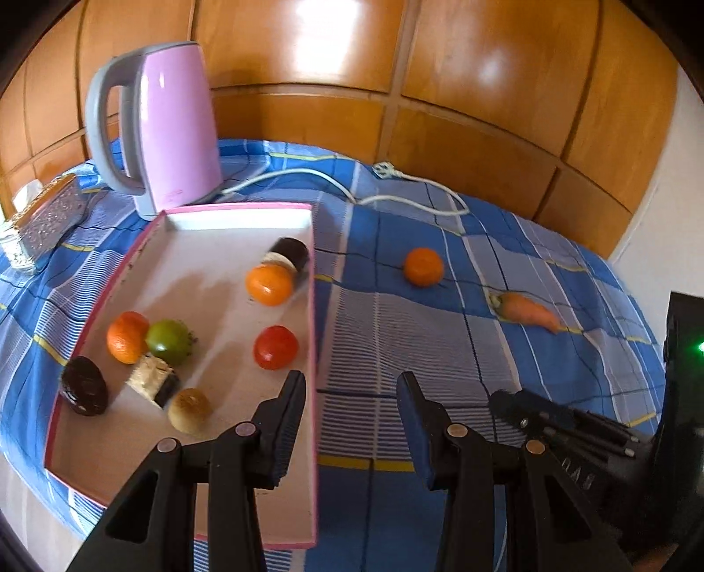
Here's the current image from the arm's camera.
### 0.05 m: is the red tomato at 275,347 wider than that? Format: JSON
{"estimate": false}

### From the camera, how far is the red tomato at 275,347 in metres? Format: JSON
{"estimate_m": 0.165}

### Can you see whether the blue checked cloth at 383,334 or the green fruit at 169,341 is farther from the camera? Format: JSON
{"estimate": "blue checked cloth"}

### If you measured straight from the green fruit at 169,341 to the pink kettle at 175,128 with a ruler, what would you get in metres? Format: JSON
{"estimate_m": 0.257}

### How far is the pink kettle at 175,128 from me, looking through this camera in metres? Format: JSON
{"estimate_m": 0.216}

